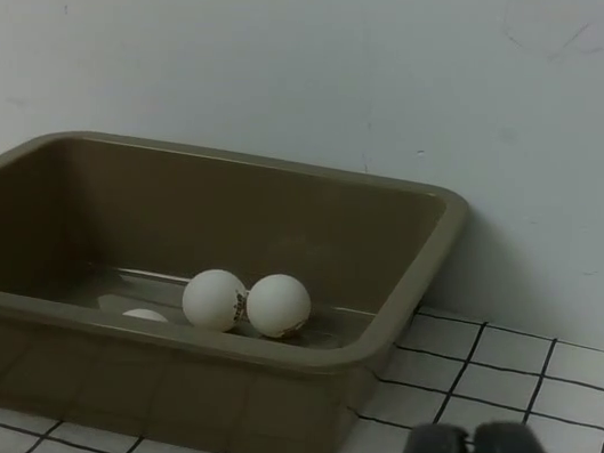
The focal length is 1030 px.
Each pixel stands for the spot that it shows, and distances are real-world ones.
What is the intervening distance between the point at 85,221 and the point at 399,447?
30.0cm

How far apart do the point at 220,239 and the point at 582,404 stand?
0.884ft

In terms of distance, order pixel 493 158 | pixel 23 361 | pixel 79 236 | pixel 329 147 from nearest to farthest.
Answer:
pixel 23 361
pixel 493 158
pixel 329 147
pixel 79 236

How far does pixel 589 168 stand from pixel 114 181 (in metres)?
0.324

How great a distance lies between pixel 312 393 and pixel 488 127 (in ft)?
0.728

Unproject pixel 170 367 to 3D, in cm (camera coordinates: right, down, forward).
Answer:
(-6.5, 7.1, 53.0)

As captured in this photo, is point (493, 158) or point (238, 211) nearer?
point (493, 158)

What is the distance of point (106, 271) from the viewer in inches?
29.58

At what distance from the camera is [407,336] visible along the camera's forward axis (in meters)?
0.677

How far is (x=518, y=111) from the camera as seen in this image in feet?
2.033

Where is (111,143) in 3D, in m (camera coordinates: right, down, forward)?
(-0.127, -0.056, 0.724)

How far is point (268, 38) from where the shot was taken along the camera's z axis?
68.6cm

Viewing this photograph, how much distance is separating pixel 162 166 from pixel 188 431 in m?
0.219

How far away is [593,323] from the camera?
65.1 cm

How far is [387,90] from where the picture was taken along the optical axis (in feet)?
2.160

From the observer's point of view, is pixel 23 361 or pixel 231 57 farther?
pixel 231 57

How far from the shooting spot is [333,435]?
1.758 ft

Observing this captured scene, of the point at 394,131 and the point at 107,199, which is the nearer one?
the point at 394,131

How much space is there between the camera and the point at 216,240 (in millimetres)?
721

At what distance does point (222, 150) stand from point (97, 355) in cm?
21.3

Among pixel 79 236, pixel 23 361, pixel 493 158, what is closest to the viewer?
pixel 23 361

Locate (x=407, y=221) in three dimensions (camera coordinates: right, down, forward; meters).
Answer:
(0.067, -0.003, 0.665)

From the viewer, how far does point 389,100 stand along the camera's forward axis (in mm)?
660
